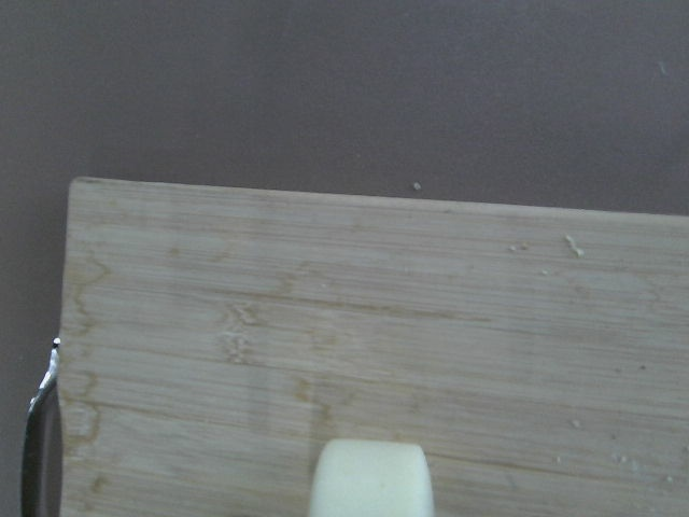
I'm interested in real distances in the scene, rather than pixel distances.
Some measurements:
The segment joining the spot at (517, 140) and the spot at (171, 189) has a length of 12.9 centimeters.
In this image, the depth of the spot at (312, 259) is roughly 17.6 centimeters.
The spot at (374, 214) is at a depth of 17.4 centimeters.
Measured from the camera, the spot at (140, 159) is 20.7 centimeters away.
